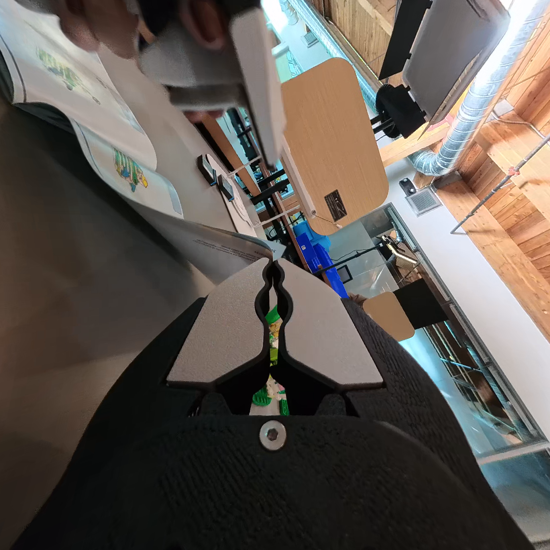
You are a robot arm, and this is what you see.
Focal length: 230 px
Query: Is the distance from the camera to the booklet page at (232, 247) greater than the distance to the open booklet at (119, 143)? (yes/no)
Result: No.
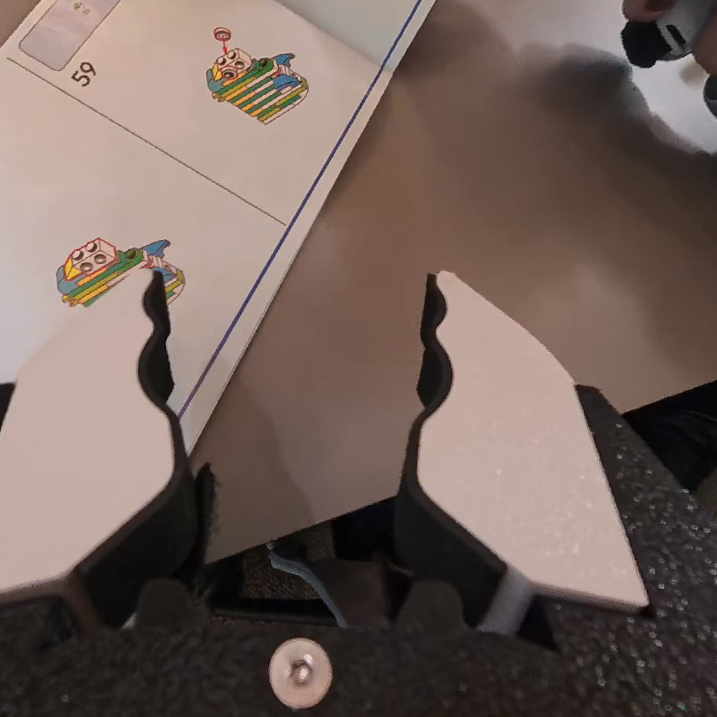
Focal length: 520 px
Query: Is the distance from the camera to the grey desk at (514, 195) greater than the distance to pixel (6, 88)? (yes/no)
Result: Yes.
